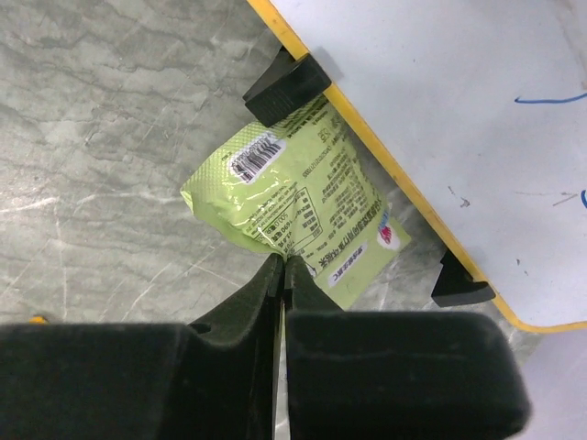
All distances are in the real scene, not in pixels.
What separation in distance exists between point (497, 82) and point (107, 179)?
157 millimetres

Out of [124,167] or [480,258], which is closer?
[124,167]

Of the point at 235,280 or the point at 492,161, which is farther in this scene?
the point at 235,280

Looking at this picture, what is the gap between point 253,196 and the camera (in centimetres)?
13.2

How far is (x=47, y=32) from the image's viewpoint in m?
0.129

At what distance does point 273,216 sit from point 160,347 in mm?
101

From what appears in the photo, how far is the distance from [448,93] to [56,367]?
0.136m

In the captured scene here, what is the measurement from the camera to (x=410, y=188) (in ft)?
0.535

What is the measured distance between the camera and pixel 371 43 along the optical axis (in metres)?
0.122

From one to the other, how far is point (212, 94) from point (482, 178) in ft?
0.394

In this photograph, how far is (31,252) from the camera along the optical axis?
0.516 ft

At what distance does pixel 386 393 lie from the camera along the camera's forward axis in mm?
33

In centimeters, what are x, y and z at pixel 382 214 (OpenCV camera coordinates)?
(4.1, -0.2, 18.0)

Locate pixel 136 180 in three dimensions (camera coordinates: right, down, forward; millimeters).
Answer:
(-72, -16, 157)

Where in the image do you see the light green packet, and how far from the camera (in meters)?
[293,206], 0.138 meters

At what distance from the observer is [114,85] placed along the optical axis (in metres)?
0.141

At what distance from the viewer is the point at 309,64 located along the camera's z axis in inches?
4.72

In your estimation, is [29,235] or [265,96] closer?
[265,96]
